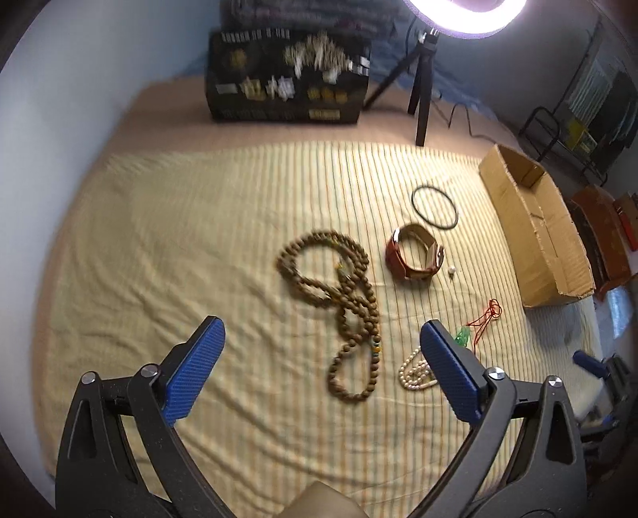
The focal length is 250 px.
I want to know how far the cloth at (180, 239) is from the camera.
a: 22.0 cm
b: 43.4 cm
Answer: a: 22.0 cm
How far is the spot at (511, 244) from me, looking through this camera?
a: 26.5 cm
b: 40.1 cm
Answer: a: 26.5 cm
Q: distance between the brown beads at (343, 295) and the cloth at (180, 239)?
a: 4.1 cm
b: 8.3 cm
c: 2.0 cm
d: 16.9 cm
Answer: d: 16.9 cm
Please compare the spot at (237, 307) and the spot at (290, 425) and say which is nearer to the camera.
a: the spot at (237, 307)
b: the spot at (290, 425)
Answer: b: the spot at (290, 425)
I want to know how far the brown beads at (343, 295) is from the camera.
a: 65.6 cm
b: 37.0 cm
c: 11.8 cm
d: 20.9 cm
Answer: d: 20.9 cm
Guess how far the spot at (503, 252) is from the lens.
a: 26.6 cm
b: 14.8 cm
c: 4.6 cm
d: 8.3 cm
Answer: a: 26.6 cm
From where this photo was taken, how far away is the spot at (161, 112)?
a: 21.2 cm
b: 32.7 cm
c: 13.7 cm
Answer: b: 32.7 cm
